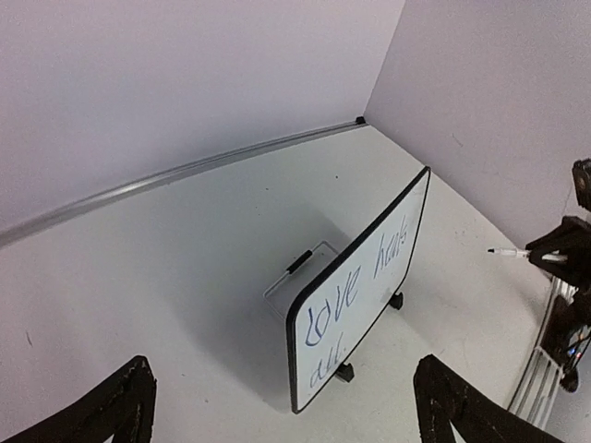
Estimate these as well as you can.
Query: Under 0.09 m from my fingertips to the whiteboard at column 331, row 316? Write 1 for yes and 0 for no.
Result: 0
Query: For alignment with the marker at column 550, row 256, would you move the gripper left or right?
Result: The marker at column 550, row 256? right.
Query: fingertips to the marker at column 550, row 256, forward component along the gripper's pointing direction only?
Result: 0.160 m ahead.
